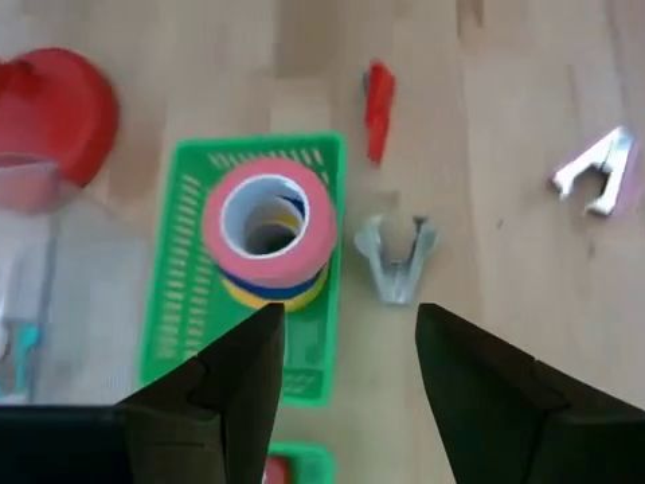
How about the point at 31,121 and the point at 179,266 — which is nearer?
the point at 179,266

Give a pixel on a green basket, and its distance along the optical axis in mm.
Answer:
(182, 270), 278 mm

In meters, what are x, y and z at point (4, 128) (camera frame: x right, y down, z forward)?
(-0.260, -0.093, 0.345)

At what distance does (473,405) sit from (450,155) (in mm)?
250

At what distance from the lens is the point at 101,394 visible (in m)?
0.309

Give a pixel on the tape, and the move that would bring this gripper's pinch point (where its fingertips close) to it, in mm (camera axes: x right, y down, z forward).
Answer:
(266,233), offset (-37, -25, 124)

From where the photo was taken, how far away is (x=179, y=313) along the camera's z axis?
0.898ft

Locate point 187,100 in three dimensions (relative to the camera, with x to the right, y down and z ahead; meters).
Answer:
(-0.115, -0.120, 0.366)

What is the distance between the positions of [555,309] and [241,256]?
0.190 metres

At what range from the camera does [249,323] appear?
90mm

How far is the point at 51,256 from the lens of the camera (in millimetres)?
352

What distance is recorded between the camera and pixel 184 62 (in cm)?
37.8

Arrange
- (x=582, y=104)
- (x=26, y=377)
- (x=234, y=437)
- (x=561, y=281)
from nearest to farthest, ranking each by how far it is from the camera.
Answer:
1. (x=234, y=437)
2. (x=561, y=281)
3. (x=582, y=104)
4. (x=26, y=377)

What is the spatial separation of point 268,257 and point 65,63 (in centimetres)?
30.2

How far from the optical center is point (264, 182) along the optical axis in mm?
211

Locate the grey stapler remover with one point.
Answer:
(397, 284)

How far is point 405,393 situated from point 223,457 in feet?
0.745

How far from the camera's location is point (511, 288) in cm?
27.1

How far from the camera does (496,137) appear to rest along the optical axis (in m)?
0.298

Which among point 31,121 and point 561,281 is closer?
point 561,281
